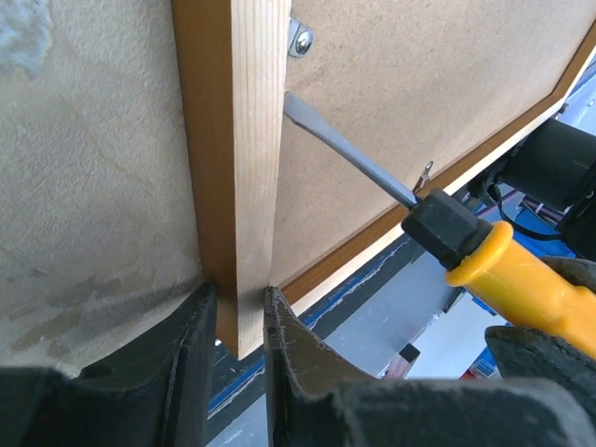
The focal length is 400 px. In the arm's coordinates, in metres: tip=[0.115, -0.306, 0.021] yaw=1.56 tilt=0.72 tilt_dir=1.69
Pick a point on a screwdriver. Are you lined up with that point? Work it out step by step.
Screwdriver: at (489, 265)
Spot straight below the gripper: (239, 292)
Offset right in the image ≈ 0.022 m
Offset up in the image ≈ 0.052 m
Image right, in the arm's axes = (cos(yaw), sin(yaw)) = (cos(1.56), sin(1.56)) = (0.011, 1.000)
Image up, in the arm's axes = (-sin(yaw), cos(yaw)) = (-1.000, 0.011)
Move = offset right * image right + offset up * image up = 0.022 * (0.011, 1.000) + 0.052 * (-1.000, 0.011) = (-0.052, 0.023) m
Goal = tip + move = (0.115, -0.306) + (-0.052, 0.023) = (0.063, -0.283) m
Length of the move = sqrt((-0.052)^2 + 0.023^2) = 0.057 m
Lined up (within 0.02 m)? 0.057 >= 0.02, so no
